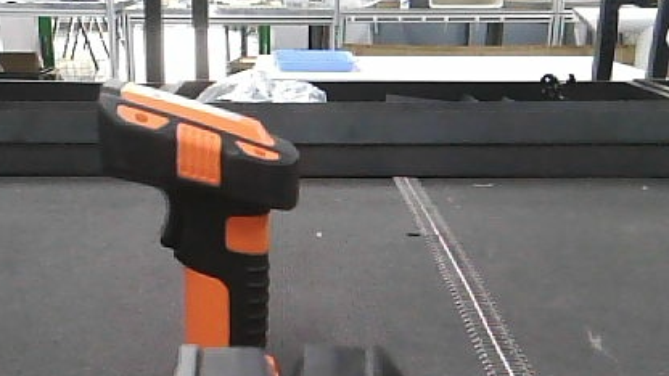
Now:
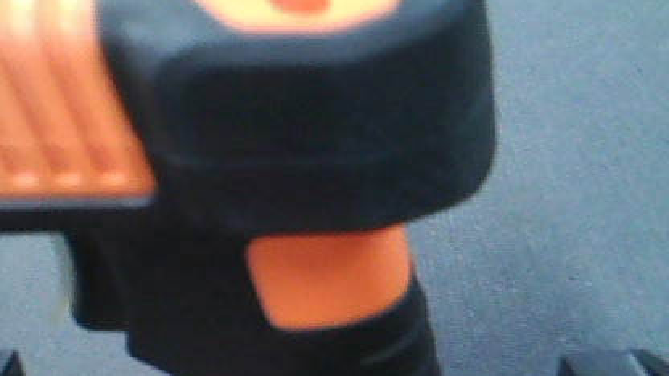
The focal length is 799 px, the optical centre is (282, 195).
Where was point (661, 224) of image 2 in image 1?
[377, 328]
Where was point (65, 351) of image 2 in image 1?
[77, 338]
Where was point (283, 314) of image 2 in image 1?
[230, 244]
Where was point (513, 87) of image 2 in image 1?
[328, 272]
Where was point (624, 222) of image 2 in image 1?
[361, 326]
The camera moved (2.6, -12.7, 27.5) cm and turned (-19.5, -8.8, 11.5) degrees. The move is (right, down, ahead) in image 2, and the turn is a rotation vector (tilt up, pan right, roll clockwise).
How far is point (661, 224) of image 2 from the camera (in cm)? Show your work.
In image 1: (377, 328)
Lens distortion: small
Without the rotation = (377, 328) rotated by (19.5, 8.8, -11.5) degrees = (504, 19)
Disparity in y = 19 - 224 = -205 px
Pixels from centre = 19 - 195 = -176 px
Depth = (focal length × move down - pixels from centre × move ahead) / disparity = (799 × (-12.7) - (-176) × 27.5) / (-205) = (-10147.3 - (-4840)) / (-205) = -5307.3 / (-205) = 25.9 cm
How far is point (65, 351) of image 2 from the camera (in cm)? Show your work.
In image 1: (77, 338)
Lens distortion: small
Without the rotation = (77, 338) rotated by (19.5, 8.8, -11.5) degrees = (210, 89)
Disparity in y = 89 - 351 = -262 px
Pixels from centre = 89 - 195 = -106 px
Depth = (focal length × move down - pixels from centre × move ahead) / disparity = (799 × (-12.7) - (-106) × 27.5) / (-262) = (-10147.3 - (-2915)) / (-262) = -7232.3 / (-262) = 27.6 cm
